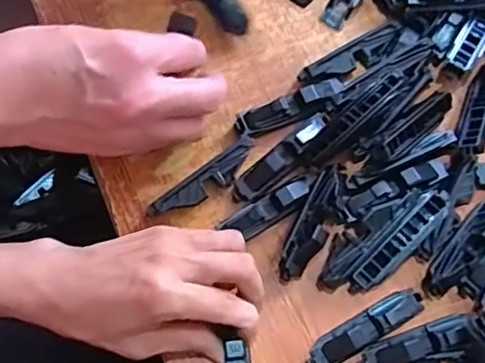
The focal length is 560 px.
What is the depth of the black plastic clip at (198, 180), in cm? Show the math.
Edges: (150, 216), (253, 139)
Physical size ≈ 8.3 cm
Size in the image = √((253 - 150)² + (216 - 139)²) = 129 px
Depth = focal length × physical size / size in the image = 560 × 8.3 / 129 = 36.0 cm
